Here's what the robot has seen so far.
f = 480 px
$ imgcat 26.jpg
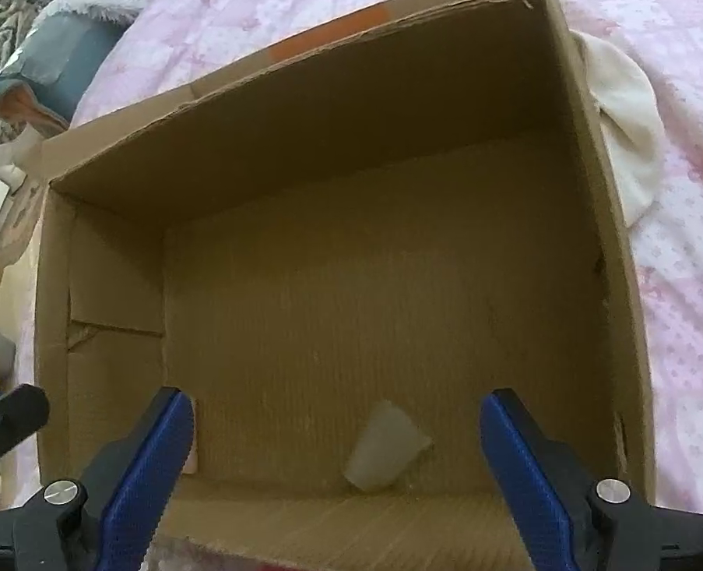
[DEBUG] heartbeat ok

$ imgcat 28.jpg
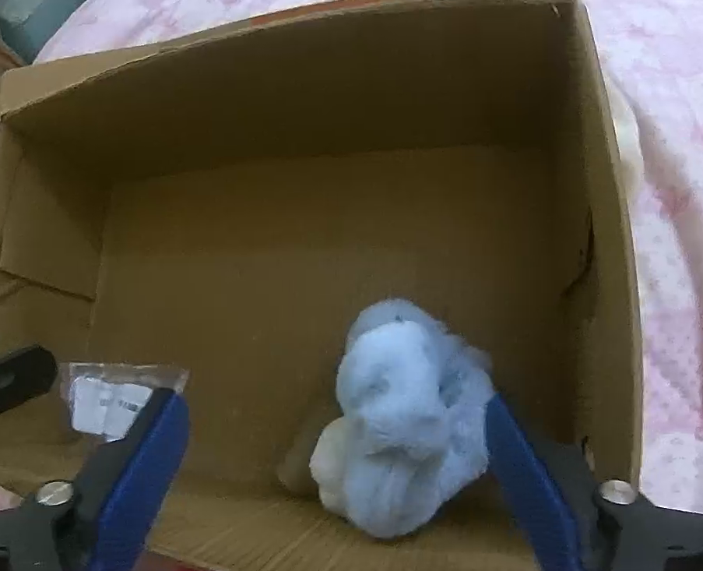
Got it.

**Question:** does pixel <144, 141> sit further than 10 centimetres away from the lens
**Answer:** yep

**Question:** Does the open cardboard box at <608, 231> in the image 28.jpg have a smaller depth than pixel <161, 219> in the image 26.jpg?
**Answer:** yep

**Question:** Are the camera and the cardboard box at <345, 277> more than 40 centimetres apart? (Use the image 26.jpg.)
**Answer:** nope

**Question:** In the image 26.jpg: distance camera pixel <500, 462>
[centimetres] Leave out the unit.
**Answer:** 9.7

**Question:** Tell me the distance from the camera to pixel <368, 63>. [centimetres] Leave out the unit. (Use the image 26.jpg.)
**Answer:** 17.0

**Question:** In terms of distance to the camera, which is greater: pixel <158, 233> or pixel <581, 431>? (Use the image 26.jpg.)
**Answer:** pixel <158, 233>

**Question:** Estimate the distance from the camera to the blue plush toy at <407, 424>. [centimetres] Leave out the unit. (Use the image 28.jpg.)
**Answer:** 13.4

